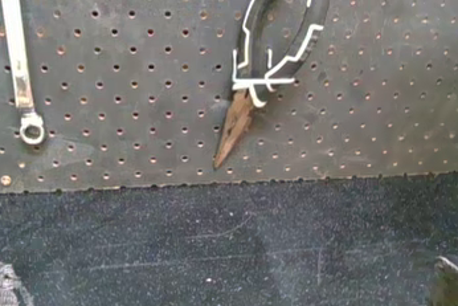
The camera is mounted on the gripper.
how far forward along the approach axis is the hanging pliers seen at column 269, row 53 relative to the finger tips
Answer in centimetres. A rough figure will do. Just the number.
26
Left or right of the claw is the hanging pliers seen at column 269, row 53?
right
